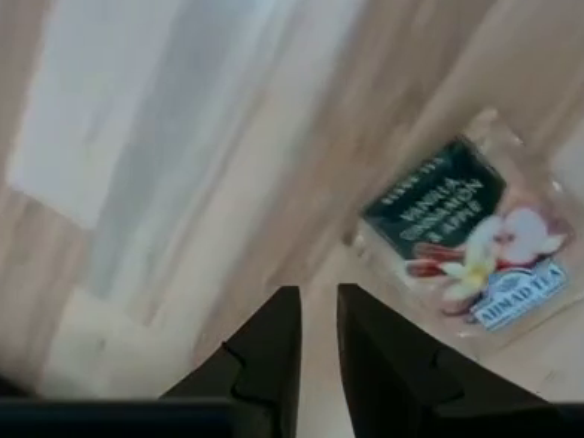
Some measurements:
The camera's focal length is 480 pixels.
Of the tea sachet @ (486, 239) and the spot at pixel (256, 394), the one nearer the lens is the spot at pixel (256, 394).
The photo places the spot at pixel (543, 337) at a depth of 0.183 m.
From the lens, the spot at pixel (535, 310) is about 0.179 m away.
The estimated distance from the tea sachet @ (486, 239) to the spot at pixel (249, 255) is 0.087 m.
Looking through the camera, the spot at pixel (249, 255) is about 0.189 m away.
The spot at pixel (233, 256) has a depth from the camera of 0.191 m.
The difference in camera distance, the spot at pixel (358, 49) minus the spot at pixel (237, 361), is 0.086 m.
